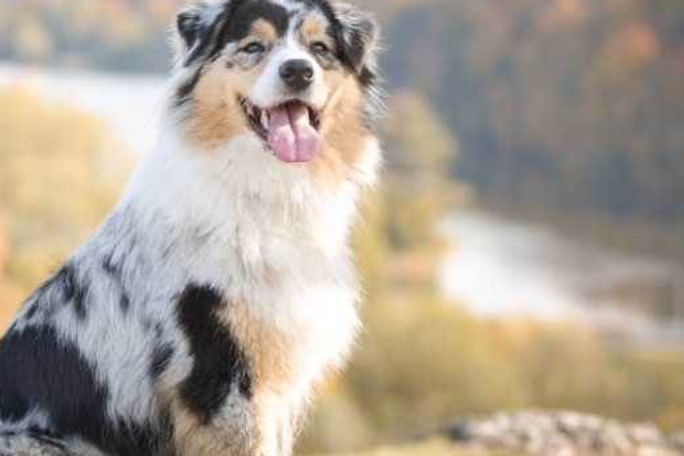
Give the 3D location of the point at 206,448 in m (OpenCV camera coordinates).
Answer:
(-0.51, 0.84, 3.94)

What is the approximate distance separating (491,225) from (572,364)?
17663 mm

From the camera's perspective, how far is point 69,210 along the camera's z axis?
3652 centimetres

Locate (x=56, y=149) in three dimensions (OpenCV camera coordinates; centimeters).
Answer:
(-1123, -309, 4027)

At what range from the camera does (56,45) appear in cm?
4560

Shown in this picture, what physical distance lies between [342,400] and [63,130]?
2337 centimetres

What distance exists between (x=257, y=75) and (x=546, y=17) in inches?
1733

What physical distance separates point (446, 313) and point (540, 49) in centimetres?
2386

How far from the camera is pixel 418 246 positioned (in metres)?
42.3

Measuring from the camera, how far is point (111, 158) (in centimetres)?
4017

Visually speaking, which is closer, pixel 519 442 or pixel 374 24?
pixel 374 24

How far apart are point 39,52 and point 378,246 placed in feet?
64.8

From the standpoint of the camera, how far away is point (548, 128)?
44.5m

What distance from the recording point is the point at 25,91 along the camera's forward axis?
1637 inches

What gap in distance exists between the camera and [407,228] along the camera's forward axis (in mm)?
42185

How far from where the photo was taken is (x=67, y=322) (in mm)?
4072

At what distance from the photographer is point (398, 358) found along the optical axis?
73.9ft

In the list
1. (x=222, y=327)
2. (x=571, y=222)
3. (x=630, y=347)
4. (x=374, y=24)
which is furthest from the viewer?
(x=571, y=222)

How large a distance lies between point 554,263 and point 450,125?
810cm

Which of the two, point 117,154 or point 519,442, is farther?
point 117,154

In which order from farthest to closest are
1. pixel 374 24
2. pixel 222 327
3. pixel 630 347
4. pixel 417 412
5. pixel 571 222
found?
pixel 571 222 → pixel 630 347 → pixel 417 412 → pixel 374 24 → pixel 222 327

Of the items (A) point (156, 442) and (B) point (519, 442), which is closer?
(A) point (156, 442)

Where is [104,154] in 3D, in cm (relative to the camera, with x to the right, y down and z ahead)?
(-936, -289, 4046)
